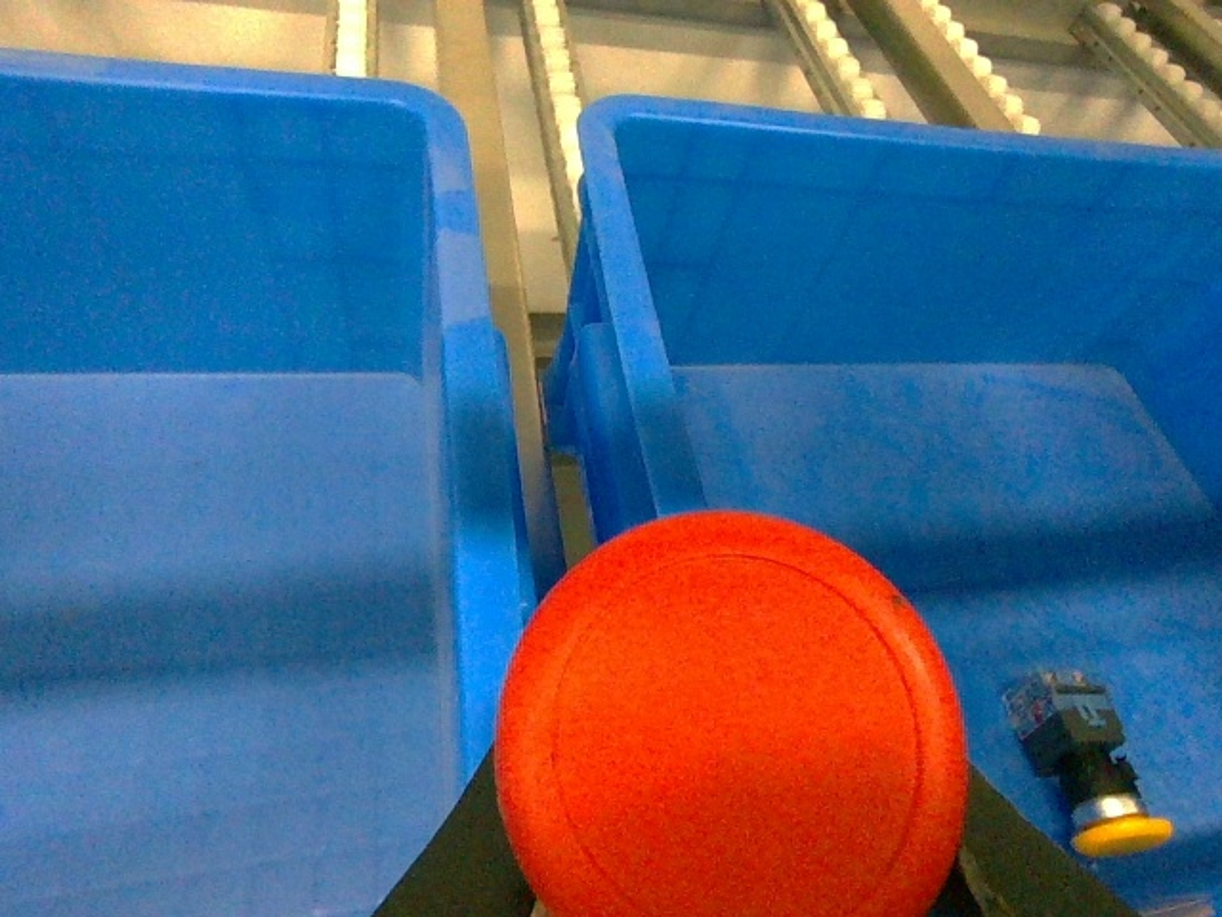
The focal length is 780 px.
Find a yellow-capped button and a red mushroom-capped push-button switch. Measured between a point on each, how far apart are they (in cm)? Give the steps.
Yellow-capped button: pixel (1093, 763), depth ≈ 34.2 cm
Red mushroom-capped push-button switch: pixel (724, 717), depth ≈ 6.4 cm
Offset across the image ≈ 22.1 cm
Depth offset = 34.2 - 6.4 = 27.8 cm
Straight-line distance = √(offset across the image² + depth offset²) = √(22.1² + 27.8²) = 35.5 cm
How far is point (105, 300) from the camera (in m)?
0.34
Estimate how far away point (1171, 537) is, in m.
0.47
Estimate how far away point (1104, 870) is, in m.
0.34
